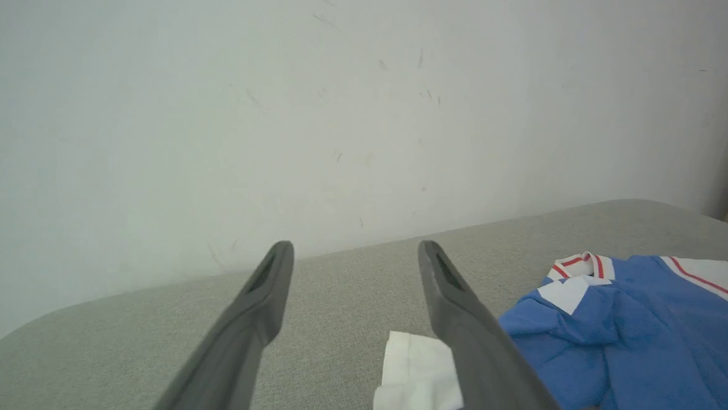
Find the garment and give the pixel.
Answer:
(644,326)

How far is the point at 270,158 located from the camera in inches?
19.79

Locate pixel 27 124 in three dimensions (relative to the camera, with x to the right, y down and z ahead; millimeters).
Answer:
(-467, -112, 405)

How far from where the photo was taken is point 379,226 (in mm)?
598

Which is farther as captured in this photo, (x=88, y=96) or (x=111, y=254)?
(x=111, y=254)

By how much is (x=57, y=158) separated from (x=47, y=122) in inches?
2.04

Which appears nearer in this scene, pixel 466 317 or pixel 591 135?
pixel 466 317

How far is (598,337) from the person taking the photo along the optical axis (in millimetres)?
200

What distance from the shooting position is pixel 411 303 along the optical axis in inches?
12.81

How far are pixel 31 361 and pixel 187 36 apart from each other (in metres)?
0.43

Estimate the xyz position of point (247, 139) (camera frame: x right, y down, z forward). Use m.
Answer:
(-0.182, -0.102, 0.484)

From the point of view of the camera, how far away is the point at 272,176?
514 mm

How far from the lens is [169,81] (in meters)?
0.43

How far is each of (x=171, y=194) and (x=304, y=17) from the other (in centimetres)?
33.7

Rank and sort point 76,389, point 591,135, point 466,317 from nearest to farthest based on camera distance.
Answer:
point 466,317 < point 76,389 < point 591,135

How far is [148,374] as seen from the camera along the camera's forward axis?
0.27 metres

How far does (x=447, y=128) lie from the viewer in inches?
21.86

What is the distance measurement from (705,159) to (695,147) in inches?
2.76
